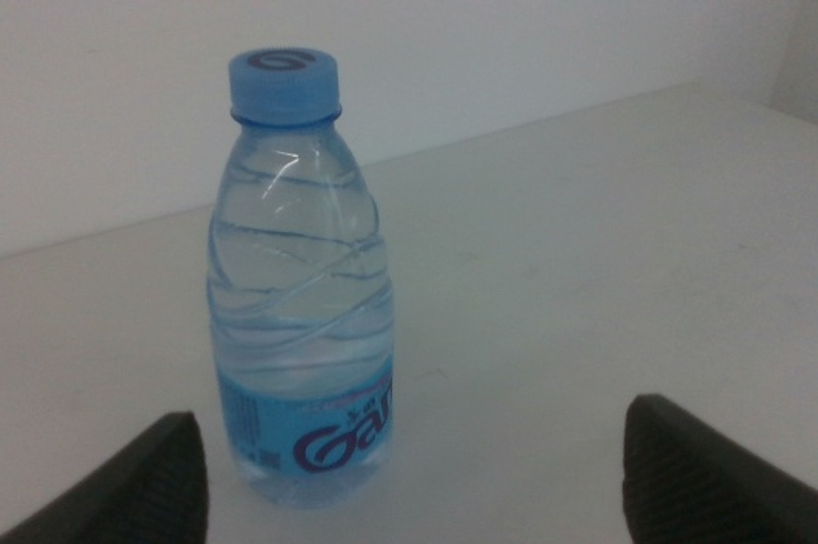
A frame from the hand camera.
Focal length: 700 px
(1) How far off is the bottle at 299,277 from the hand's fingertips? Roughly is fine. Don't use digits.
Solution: eleven centimetres
